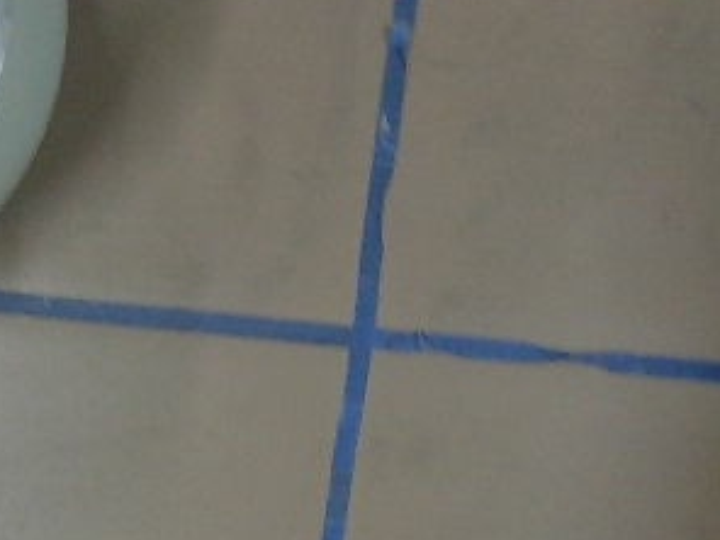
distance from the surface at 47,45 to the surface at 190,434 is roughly 18.3 cm
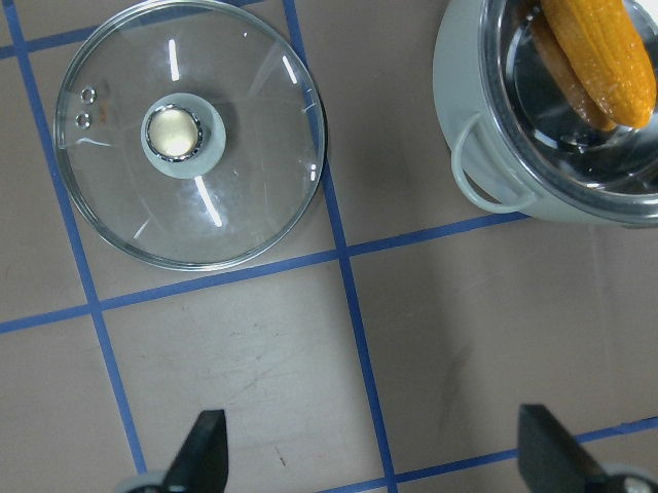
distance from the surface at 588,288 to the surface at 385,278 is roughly 19.8 cm
